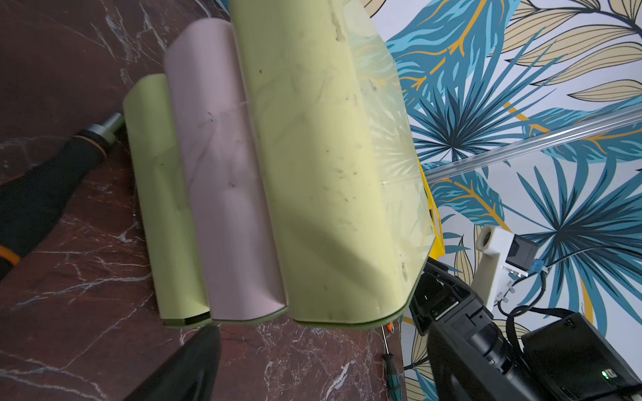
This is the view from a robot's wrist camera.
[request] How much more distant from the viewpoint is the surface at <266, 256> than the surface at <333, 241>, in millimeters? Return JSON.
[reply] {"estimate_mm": 34}
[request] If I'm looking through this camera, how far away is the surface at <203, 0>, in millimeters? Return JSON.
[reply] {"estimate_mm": 367}
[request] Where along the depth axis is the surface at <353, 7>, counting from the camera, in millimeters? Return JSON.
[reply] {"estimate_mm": 154}
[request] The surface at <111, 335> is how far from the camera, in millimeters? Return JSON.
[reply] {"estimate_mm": 197}
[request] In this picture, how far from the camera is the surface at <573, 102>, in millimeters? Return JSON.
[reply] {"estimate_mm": 613}
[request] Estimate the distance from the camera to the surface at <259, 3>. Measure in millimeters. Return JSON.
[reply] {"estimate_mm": 128}
